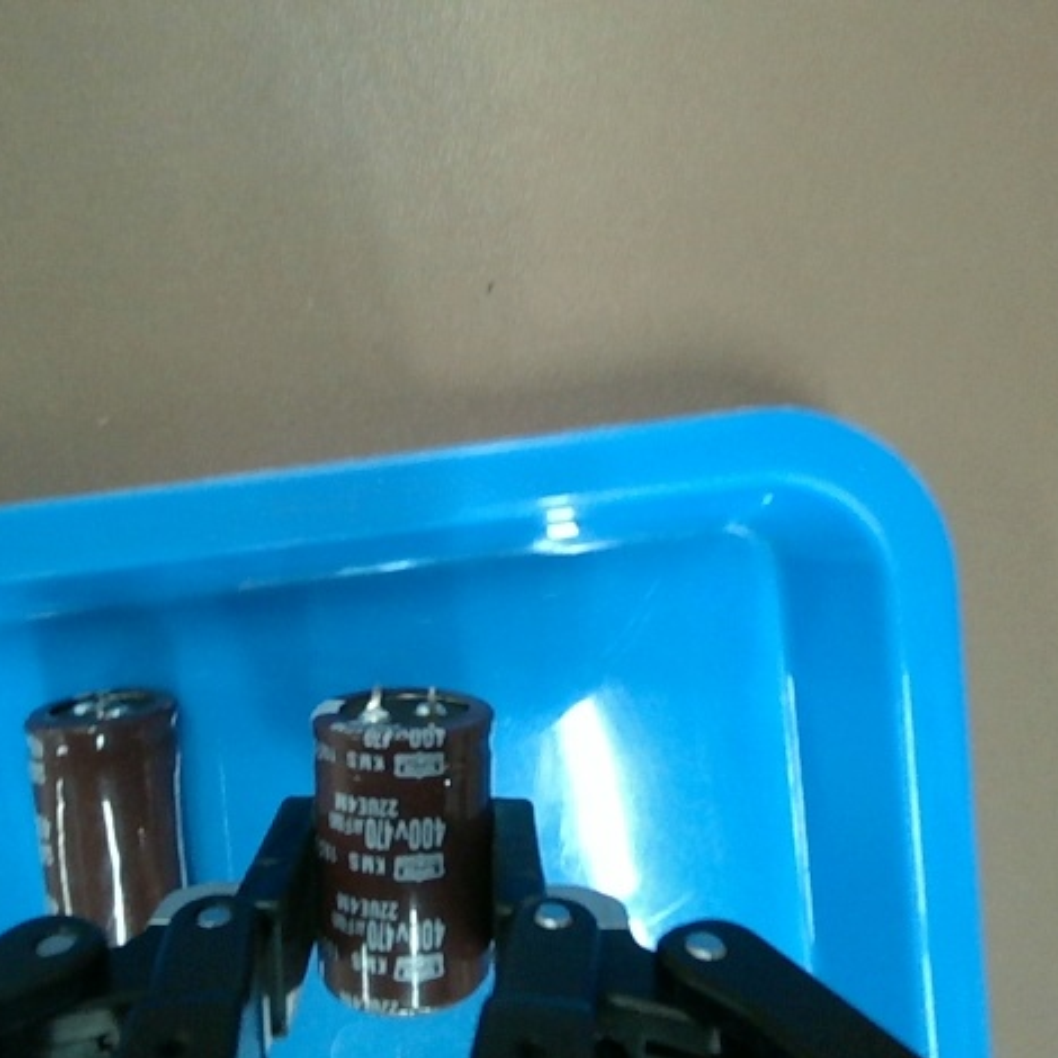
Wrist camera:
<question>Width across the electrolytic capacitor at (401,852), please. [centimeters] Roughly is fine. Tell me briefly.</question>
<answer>Edge to edge, the electrolytic capacitor at (401,852) spans 3 cm.</answer>
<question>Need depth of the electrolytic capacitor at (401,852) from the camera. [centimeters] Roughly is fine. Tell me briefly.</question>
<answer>Along the camera's viewing axis, the electrolytic capacitor at (401,852) is 13 cm out.</answer>
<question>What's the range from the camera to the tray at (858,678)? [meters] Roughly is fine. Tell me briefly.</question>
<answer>Seen from the camera, the tray at (858,678) lies at a depth of 0.18 m.</answer>
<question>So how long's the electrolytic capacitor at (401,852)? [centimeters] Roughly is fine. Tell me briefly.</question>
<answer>At full length, the electrolytic capacitor at (401,852) measures close to 5 cm.</answer>
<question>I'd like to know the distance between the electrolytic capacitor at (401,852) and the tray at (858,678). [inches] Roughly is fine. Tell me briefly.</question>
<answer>The estimated distance from the tray at (858,678) to the electrolytic capacitor at (401,852) is 4 in.</answer>
